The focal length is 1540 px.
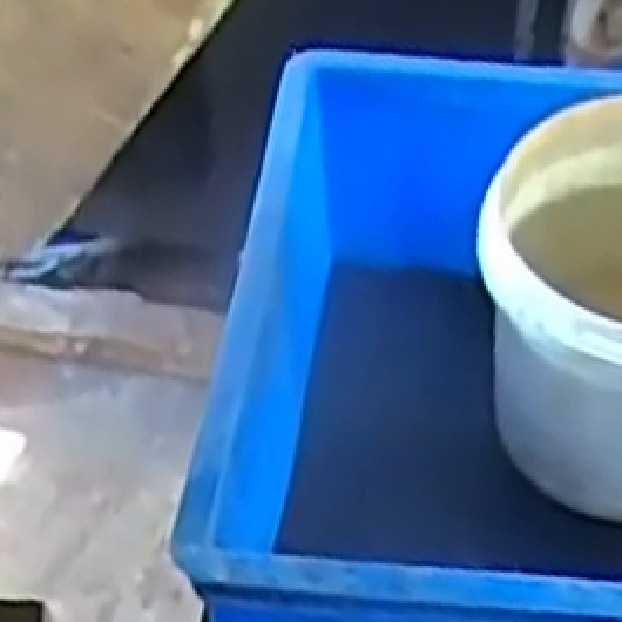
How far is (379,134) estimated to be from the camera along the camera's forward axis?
82.1 centimetres

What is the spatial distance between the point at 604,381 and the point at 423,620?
0.513ft

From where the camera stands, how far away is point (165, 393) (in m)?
1.682

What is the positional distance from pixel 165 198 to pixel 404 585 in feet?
3.755

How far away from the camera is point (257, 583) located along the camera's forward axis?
1.884 feet

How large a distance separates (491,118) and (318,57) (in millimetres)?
93

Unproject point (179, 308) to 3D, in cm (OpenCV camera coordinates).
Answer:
(-14.1, -0.2, 167.4)

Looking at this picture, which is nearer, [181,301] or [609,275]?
[609,275]

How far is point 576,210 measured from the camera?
786 millimetres

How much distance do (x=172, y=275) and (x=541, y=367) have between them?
108.6cm

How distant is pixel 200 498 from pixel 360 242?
26.9 centimetres

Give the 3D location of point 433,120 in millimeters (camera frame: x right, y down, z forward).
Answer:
(63, -98, 807)

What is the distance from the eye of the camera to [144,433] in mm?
1668

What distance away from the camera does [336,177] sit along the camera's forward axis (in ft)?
2.725

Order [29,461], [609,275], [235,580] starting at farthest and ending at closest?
1. [29,461]
2. [609,275]
3. [235,580]

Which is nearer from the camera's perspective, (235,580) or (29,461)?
(235,580)

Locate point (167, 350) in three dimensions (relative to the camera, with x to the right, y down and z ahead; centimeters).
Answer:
(-15.5, 4.4, 168.1)

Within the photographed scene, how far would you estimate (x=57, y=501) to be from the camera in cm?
160.1

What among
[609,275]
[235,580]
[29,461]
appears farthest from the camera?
[29,461]

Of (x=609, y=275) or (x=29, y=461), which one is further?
(x=29, y=461)

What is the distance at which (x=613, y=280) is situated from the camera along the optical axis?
81.4 cm

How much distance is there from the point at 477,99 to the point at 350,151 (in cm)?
7.7

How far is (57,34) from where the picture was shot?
134.1 cm
